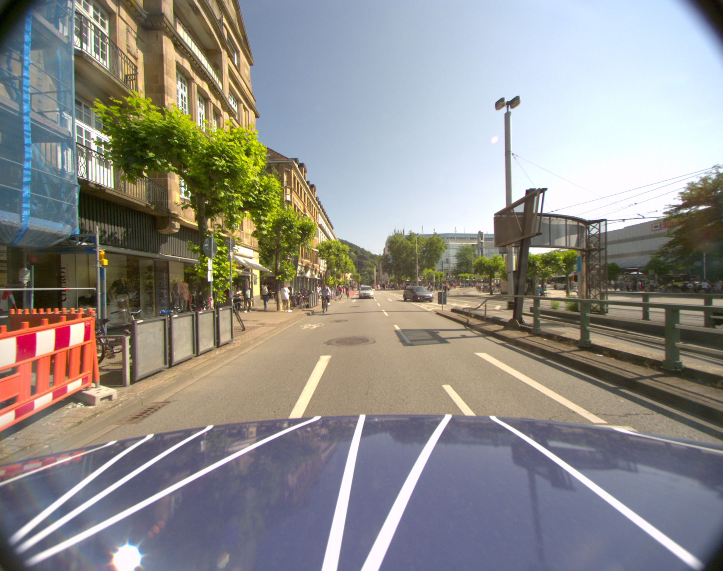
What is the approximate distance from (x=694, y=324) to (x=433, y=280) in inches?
2094

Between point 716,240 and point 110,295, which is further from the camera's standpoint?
point 716,240

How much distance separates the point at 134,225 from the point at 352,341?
28.7ft

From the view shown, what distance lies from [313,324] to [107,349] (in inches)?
305

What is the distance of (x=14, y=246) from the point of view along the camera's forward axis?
4.53 meters

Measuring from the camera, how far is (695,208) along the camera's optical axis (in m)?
29.1

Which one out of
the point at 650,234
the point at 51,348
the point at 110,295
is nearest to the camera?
the point at 51,348

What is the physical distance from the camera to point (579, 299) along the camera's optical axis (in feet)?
34.2

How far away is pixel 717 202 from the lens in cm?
2797

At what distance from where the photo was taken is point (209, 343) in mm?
5864

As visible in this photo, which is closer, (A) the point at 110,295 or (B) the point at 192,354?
(B) the point at 192,354

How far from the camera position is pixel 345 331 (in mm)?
9491

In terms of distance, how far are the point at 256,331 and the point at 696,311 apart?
43.8ft

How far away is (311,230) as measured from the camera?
1511 cm

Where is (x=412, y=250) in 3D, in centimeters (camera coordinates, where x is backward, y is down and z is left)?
(-7226, -1066, -1416)

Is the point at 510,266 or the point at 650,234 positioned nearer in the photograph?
the point at 510,266

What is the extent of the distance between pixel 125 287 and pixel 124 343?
20.4 feet

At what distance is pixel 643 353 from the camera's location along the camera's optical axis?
767 cm

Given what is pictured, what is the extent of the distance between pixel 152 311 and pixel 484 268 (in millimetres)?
36555

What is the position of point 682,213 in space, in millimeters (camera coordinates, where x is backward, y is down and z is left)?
(-31100, -9203, -39135)

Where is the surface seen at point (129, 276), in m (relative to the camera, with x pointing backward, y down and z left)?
(-9.29, -0.43, 8.56)

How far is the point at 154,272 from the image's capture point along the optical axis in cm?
977

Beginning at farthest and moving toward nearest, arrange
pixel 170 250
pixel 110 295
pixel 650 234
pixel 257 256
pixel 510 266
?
pixel 650 234
pixel 257 256
pixel 510 266
pixel 170 250
pixel 110 295
